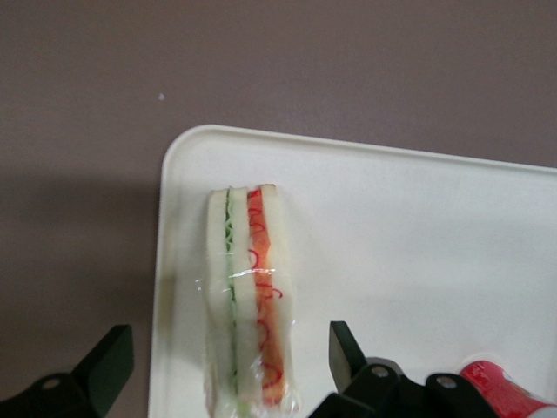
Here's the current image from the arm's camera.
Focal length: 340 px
Operator: In terms of distance to the camera, which is greater: the cream tray at (x=418, y=252) or the wrapped sandwich at (x=247, y=305)?
Robot: the cream tray
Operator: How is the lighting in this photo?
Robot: The lighting is rather dim, with a soft shadow on the table to the left of the tray.
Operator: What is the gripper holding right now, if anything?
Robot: Nothing
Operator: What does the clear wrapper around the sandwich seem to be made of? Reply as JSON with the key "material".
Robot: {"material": "plastic"}
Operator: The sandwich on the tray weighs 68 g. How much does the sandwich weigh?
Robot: 68 g
